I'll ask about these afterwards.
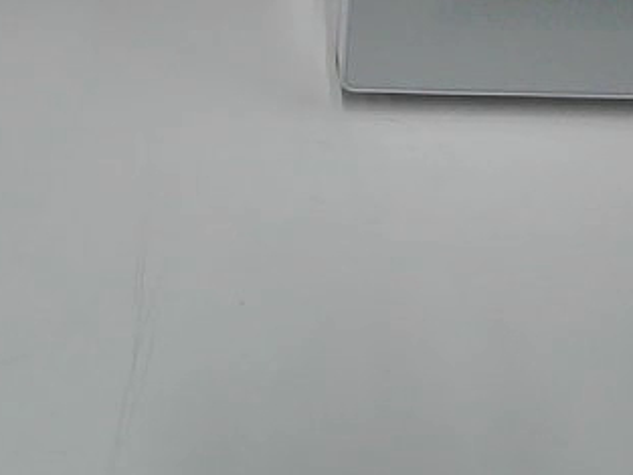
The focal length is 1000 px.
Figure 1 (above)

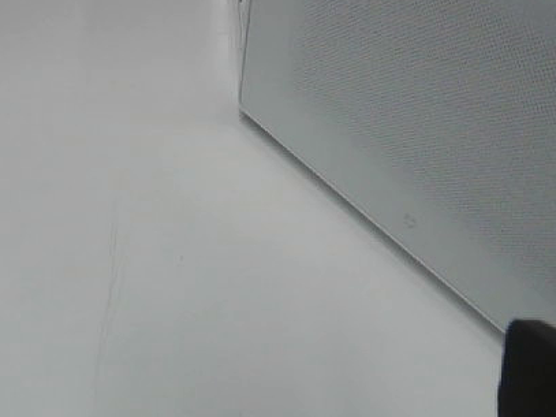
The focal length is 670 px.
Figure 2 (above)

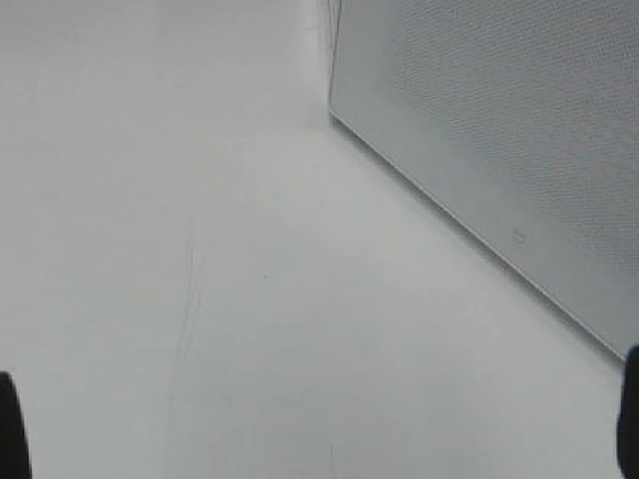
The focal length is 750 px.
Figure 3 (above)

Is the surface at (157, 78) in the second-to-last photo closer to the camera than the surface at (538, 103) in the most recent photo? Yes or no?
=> no
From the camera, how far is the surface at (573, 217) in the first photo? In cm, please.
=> 50.5 centimetres
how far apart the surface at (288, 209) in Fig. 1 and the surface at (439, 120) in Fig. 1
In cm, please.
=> 10.8 centimetres
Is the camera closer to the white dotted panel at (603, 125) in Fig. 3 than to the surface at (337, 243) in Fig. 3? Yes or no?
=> yes
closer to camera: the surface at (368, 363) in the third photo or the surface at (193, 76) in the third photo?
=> the surface at (368, 363) in the third photo
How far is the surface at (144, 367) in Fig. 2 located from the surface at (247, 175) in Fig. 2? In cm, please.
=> 17.7 centimetres
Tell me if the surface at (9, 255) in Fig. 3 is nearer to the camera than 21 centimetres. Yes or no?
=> no
